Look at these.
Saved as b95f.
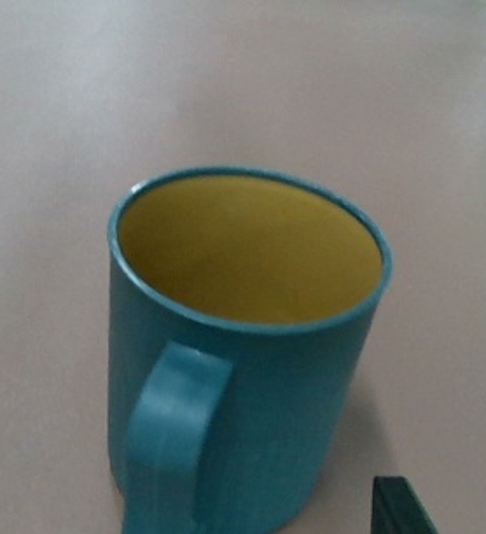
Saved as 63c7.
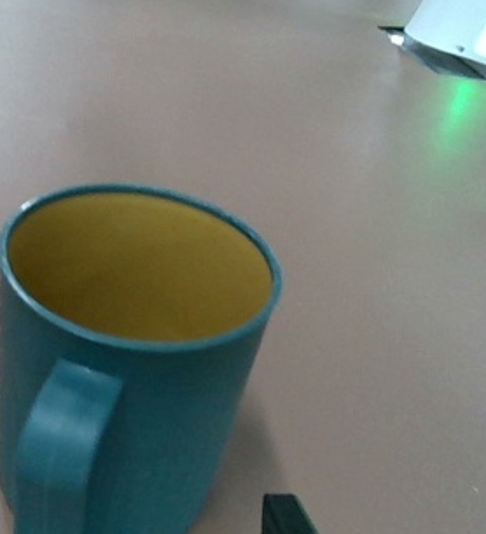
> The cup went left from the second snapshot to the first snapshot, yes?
no
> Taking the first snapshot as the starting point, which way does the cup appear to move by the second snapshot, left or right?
left
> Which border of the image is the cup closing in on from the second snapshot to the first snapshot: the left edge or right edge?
right edge
